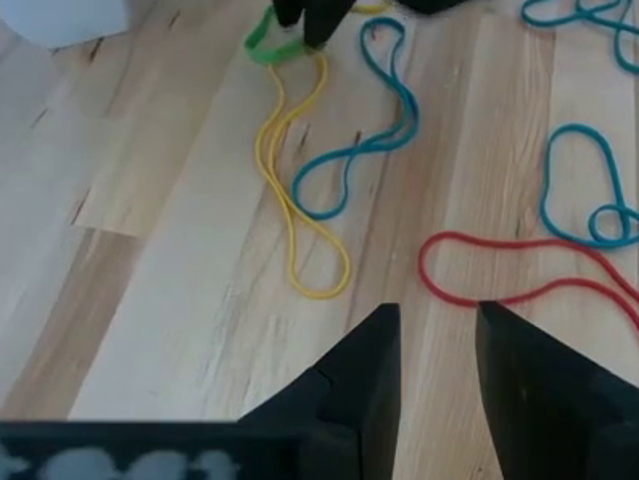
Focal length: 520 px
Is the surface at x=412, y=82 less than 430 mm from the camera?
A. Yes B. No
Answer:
A
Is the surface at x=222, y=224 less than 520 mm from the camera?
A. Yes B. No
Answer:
A
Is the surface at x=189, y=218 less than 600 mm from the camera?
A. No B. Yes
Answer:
B
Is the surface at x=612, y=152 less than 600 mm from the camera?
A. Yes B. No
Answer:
A
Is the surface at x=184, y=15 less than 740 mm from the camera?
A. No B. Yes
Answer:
B
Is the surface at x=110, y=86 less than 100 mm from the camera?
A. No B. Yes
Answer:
A
